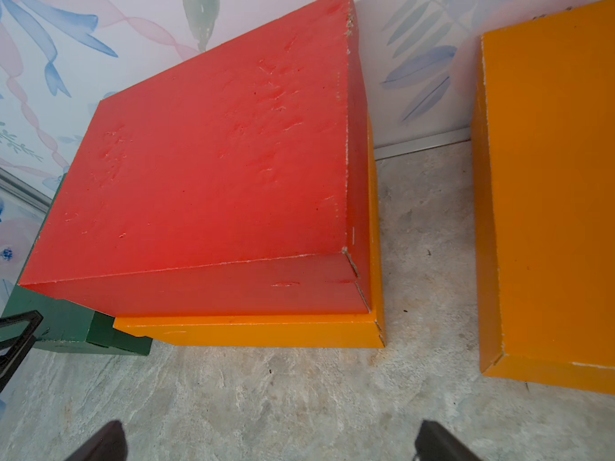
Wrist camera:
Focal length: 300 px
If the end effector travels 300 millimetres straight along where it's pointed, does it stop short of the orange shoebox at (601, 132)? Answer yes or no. No
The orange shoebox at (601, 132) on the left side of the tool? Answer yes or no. No
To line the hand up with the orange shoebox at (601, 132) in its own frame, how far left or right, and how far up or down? Right: 265 millimetres, up: 69 millimetres
